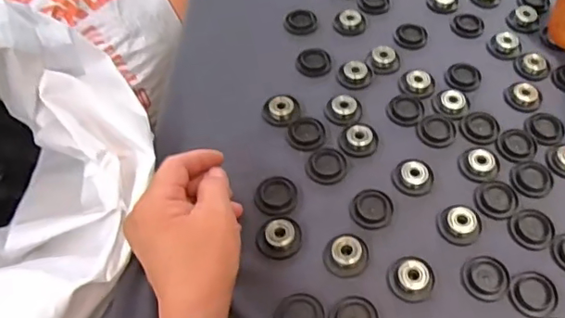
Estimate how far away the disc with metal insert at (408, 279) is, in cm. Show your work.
Endpoints: (388, 278), (434, 278)
Real size ≈ 3.3 cm
Apparent size = 434 − 388 = 46 px
Focal length ≈ 540 px
Depth = focal length × real size ÷ apparent size = 540 × 3.3 ÷ 46 = 38.7 cm
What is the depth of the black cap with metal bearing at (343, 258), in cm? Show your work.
Endpoints: (324, 255), (368, 255)
Real size ≈ 3.2 cm
Apparent size = 368 − 324 = 44 px
Depth = focal length × real size ÷ apparent size = 540 × 3.2 ÷ 44 = 39.3 cm
